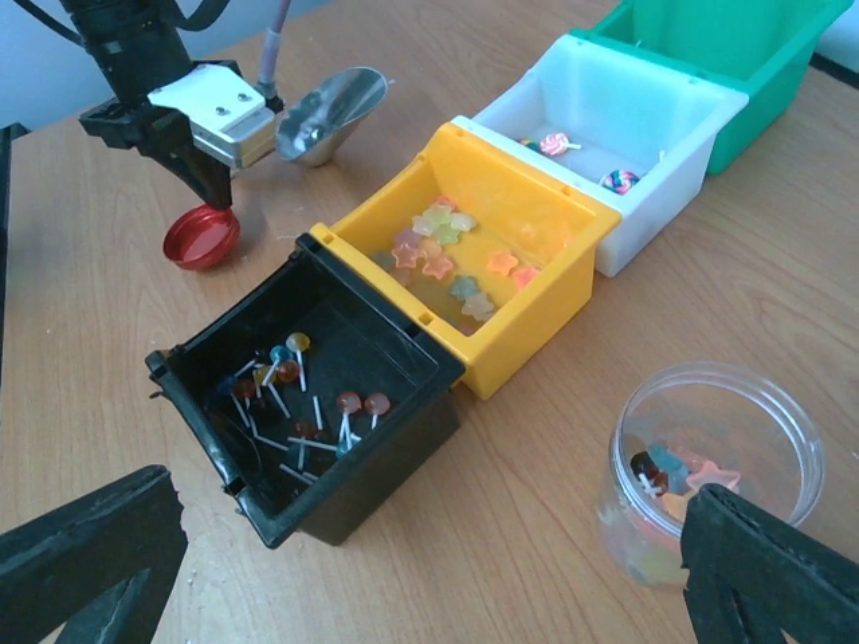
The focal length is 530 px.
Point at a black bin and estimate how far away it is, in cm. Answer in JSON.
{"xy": [302, 383], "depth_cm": 35.2}
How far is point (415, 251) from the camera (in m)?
0.391
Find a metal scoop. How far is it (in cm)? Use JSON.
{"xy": [329, 101], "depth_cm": 46.7}
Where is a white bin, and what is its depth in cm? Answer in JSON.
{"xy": [591, 161], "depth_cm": 41.1}
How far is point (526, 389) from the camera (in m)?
0.324
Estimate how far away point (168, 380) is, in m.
0.282
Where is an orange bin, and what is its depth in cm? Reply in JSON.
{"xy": [450, 255], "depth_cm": 38.8}
